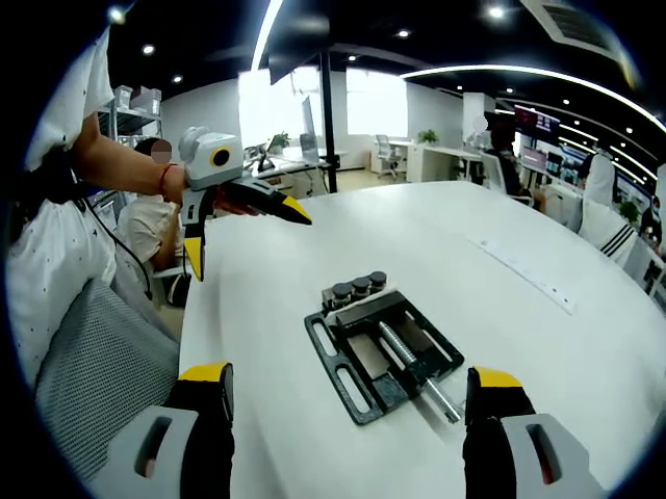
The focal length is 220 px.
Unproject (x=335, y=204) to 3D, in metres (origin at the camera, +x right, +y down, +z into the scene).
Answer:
(-0.023, -0.179, 0.647)

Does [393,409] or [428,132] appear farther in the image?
[428,132]

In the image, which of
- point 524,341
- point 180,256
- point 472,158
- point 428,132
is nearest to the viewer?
point 524,341

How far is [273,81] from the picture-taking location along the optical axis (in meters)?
0.76

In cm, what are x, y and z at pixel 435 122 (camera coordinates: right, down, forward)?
(234.6, -361.3, 443.4)

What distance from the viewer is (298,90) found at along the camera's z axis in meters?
3.26

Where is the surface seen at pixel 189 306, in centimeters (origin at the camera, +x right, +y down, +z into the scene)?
(-25.5, 7.1, 29.8)

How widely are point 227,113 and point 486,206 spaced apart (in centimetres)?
443.4

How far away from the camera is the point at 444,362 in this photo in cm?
19.5

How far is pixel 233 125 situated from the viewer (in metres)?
3.19

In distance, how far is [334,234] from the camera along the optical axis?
481 millimetres

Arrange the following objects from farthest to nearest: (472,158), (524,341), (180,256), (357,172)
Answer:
1. (357,172)
2. (472,158)
3. (180,256)
4. (524,341)

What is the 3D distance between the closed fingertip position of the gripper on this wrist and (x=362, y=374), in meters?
0.09

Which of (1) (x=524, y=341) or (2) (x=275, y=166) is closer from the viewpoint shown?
(1) (x=524, y=341)

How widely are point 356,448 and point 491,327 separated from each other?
0.23 metres

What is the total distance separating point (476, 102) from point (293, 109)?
163.25 inches

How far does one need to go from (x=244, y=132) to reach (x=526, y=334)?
180.95 inches

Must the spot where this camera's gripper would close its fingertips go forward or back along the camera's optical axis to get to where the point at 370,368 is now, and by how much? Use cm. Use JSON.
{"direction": "forward", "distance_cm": 6.8}

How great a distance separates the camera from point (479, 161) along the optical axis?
308.3 centimetres

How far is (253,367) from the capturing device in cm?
21.8

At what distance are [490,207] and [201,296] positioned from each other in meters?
0.88

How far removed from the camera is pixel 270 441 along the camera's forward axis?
0.485 feet

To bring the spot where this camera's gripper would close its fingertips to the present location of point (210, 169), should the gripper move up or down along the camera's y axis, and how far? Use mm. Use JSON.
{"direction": "up", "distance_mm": 178}

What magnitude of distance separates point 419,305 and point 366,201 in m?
0.45

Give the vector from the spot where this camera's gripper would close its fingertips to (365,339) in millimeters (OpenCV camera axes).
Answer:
(19, 17, 95)

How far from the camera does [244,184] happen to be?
264 millimetres

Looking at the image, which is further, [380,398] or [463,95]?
[463,95]
